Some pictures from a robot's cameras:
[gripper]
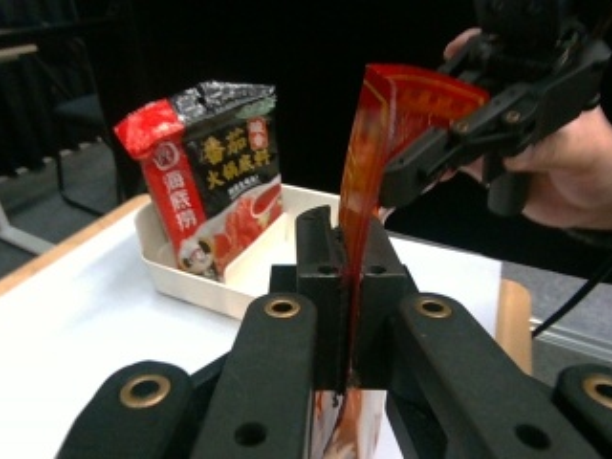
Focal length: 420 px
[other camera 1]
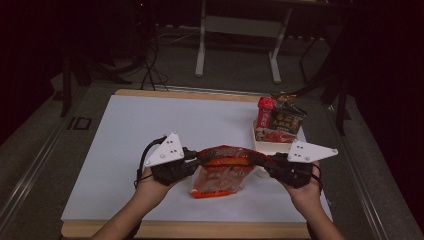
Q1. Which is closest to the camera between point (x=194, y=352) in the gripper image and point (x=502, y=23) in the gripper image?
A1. point (x=502, y=23) in the gripper image

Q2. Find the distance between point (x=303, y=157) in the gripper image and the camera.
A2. 104.5 centimetres

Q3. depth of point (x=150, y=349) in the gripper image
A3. 39.2 centimetres

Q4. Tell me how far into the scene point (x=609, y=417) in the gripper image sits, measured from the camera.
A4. 5.0 centimetres

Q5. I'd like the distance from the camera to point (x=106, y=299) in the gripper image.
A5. 44.9 centimetres

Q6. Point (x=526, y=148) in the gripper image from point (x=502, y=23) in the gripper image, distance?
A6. 6.7 centimetres

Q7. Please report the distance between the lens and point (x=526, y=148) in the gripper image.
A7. 21.0 centimetres

